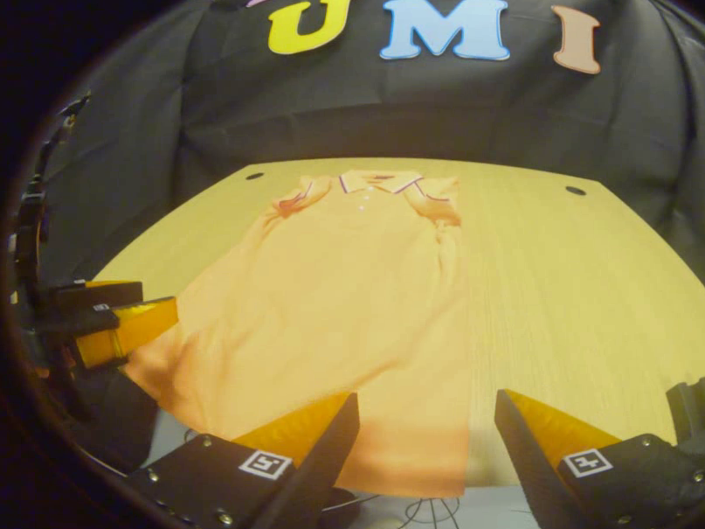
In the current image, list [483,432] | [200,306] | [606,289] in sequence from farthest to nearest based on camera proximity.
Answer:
[200,306] > [606,289] > [483,432]

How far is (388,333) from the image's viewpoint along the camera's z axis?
252mm

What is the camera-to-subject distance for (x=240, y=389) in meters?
0.219

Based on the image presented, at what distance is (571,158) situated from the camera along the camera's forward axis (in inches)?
20.98

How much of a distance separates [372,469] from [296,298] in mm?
211

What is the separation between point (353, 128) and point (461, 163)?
31.8cm

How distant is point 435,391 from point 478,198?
39.4 cm

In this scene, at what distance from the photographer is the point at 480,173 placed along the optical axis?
1.857ft

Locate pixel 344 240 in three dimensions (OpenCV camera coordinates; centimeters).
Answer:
(-1.2, -3.9, 39.0)

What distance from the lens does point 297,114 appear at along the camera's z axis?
28.15 inches

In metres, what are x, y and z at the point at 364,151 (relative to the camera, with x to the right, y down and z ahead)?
(0.017, -0.358, 0.730)

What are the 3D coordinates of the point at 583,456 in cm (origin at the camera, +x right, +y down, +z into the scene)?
(6.8, 7.3, 4.5)

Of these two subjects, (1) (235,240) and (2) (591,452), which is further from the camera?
(1) (235,240)

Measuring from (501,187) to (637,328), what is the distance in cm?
41.3

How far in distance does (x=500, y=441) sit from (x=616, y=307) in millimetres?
224

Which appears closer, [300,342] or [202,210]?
[300,342]

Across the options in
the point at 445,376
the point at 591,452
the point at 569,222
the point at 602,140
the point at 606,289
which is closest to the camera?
the point at 591,452

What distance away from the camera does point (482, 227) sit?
372 mm

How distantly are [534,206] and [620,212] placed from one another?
0.224 meters

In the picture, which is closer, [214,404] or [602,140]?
[214,404]

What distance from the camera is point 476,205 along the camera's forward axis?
0.433 metres

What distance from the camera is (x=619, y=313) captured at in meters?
0.197

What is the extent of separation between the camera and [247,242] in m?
0.415
